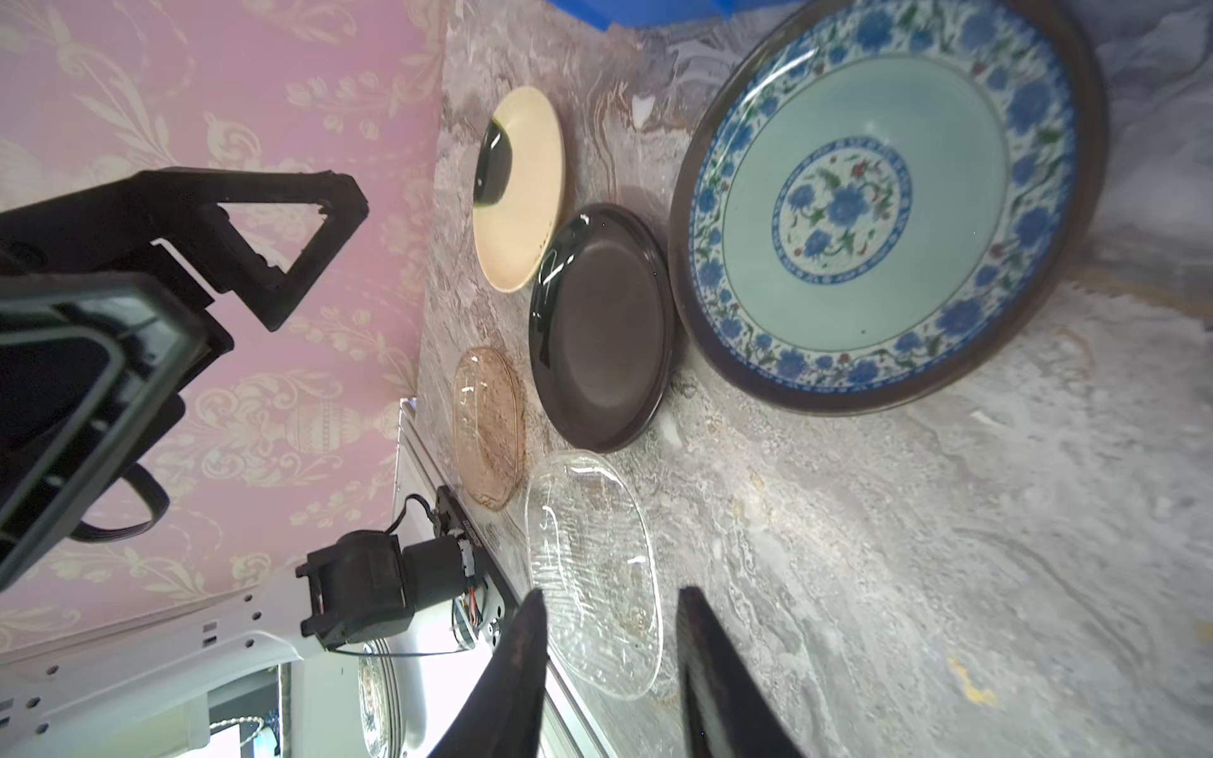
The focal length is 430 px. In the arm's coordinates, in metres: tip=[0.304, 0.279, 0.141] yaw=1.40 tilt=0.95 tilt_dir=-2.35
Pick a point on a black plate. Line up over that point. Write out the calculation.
Black plate: at (600, 298)
Where the gripper would land: (843, 505)
Gap right in the image ≈ -0.143 m
Gap up in the image ≈ 0.099 m
Image right, in the arm's axes = (cos(yaw), sin(yaw)) = (cos(1.40), sin(1.40)) = (0.170, 0.985)
Image up, in the arm's axes = (-sin(yaw), cos(yaw)) = (-0.985, 0.170)
Move = gap right × image right + gap up × image up = -0.143 × (0.170, 0.985) + 0.099 × (-0.985, 0.170) = (-0.122, -0.124) m
New position = tip + move = (0.304, 0.279) + (-0.122, -0.124) = (0.182, 0.155) m
Length of the move = √((-0.122)² + (-0.124)²) = 0.174 m
Lined up before moving (within 0.02 m)? 0.174 ≥ 0.02, so no
